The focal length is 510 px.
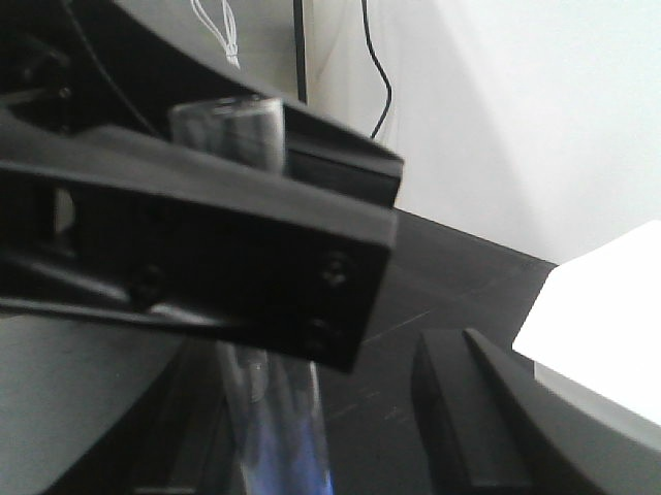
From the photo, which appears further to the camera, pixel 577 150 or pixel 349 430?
pixel 577 150

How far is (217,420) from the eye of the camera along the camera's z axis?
0.086 metres

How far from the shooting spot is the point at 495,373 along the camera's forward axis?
0.091 m

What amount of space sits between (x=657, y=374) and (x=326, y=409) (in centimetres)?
27.0

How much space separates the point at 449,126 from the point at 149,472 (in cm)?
80.7

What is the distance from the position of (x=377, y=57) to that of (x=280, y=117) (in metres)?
0.883

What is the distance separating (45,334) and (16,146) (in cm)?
54.1

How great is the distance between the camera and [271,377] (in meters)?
0.096

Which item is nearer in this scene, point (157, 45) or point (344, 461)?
point (157, 45)

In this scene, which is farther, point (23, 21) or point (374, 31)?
point (374, 31)

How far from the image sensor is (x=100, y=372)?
485mm

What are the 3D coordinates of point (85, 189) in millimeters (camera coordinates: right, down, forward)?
(-32, -6, 68)

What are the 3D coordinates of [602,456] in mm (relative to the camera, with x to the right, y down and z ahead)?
(35, 29, 67)

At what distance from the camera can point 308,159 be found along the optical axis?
106mm

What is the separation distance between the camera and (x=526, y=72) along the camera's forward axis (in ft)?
2.283

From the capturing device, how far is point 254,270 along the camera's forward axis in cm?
7.3

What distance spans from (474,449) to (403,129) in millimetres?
865

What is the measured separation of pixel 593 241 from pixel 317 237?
69.3 cm

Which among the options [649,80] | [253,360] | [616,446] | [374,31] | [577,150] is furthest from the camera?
[374,31]

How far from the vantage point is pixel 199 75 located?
0.357 feet

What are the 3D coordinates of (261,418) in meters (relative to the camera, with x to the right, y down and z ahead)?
(-0.013, 0.036, 0.098)

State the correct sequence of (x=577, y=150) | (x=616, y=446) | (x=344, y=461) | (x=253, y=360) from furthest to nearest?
(x=577, y=150) > (x=344, y=461) > (x=253, y=360) > (x=616, y=446)

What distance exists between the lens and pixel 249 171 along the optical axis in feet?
0.242
